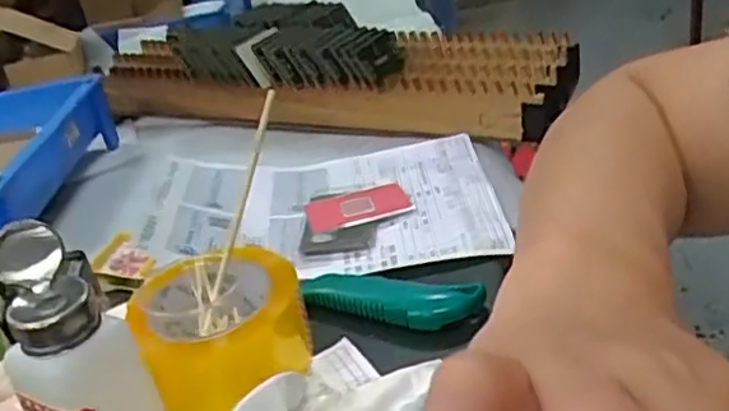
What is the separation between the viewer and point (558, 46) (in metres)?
0.78

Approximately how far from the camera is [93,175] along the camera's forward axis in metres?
0.76

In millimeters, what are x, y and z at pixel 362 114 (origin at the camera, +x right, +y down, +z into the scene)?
(-2, -93, 759)

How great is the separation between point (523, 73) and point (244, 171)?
0.942 feet

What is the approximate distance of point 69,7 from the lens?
113.5 cm

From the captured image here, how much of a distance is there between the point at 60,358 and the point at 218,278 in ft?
0.47

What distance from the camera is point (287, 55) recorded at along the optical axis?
28.62 inches

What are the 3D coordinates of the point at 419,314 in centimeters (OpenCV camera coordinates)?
(3.6, 7.0, 47.8)

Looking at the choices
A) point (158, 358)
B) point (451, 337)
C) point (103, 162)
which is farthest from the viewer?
point (103, 162)

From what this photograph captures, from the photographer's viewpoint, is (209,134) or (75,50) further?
(75,50)

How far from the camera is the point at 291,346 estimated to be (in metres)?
0.49

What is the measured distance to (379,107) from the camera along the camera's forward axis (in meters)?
0.75

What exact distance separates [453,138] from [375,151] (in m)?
0.07

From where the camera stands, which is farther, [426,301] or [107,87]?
[107,87]

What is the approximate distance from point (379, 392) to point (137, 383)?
13.2cm

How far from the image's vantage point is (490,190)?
613mm

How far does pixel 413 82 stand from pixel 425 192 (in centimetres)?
13.0

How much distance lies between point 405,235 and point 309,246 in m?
0.08

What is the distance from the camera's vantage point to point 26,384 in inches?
14.10

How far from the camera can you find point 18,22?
1046mm

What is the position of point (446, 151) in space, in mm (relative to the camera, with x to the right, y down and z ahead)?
(76, -50, 690)

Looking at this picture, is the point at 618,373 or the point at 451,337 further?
the point at 451,337

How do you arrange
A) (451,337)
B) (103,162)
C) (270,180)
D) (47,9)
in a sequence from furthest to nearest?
(47,9), (103,162), (270,180), (451,337)
